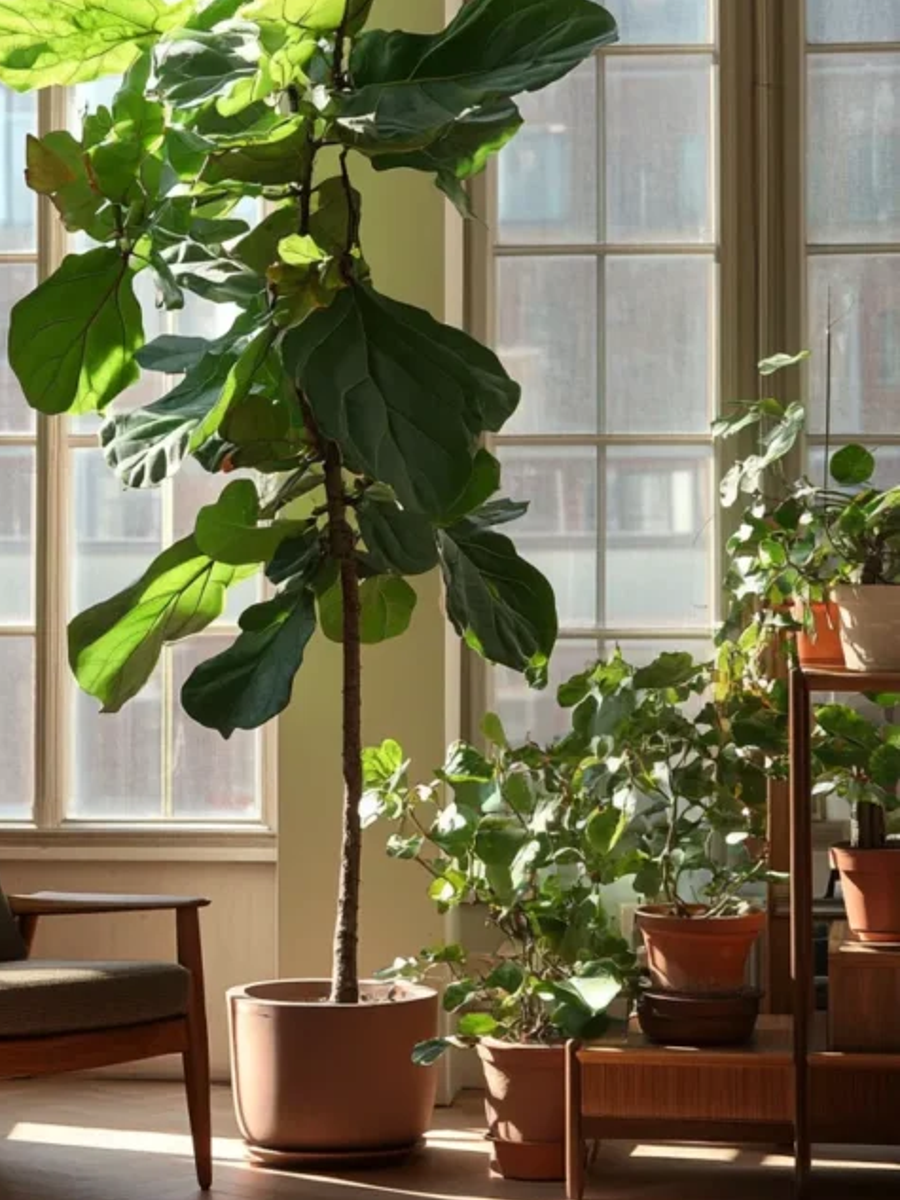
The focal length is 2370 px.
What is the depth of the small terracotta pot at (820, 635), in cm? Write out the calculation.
Opposite edges: (813, 600), (824, 670)
Real size ≈ 13.7 cm
Size in pixels = √((824 - 813)² + (670 - 600)²) = 71 px
Distance = focal length · real size / size in pixels = 2370 · 13.7 / 71 = 457.3 cm
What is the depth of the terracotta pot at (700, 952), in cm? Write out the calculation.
Opposite edges: (635, 921), (763, 923)
Real size ≈ 24.6 cm
Size in pixels = √((763 - 635)² + (923 - 921)²) = 128 px
Distance = focal length · real size / size in pixels = 2370 · 24.6 / 128 = 455.5 cm
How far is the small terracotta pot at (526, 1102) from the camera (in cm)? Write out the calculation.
Opposite edges: (520, 1043), (520, 1181)
Real size ≈ 26.4 cm
Size in pixels = 1181 - 1043 = 138 px
Distance = focal length · real size / size in pixels = 2370 · 26.4 / 138 = 453.4 cm
